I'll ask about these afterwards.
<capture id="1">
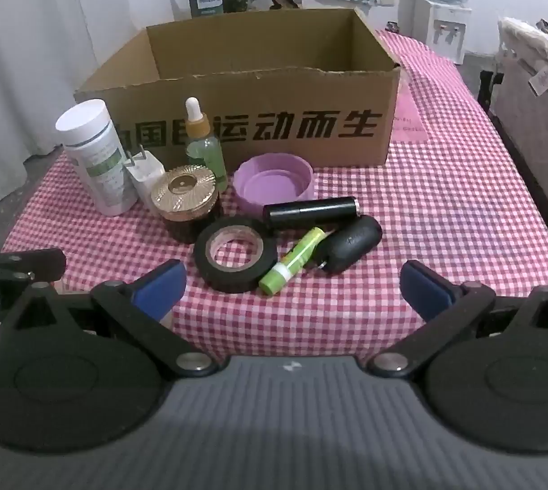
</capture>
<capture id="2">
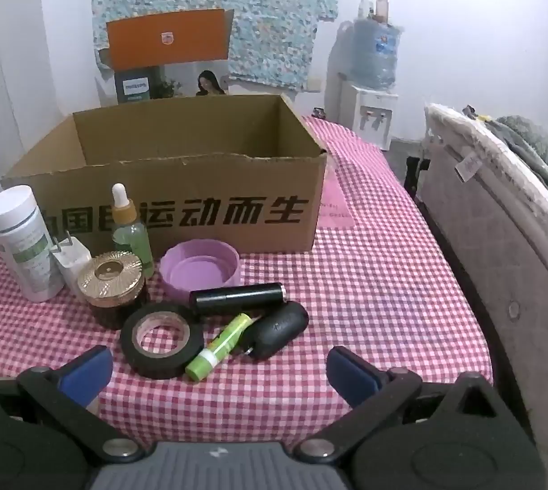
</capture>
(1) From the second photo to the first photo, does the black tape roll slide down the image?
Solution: no
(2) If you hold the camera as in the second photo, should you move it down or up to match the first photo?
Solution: down
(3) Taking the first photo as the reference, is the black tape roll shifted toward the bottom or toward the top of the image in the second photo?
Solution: toward the bottom
